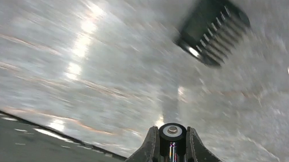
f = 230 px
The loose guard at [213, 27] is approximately 46 mm in width.
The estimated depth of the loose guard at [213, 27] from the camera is 170 mm.
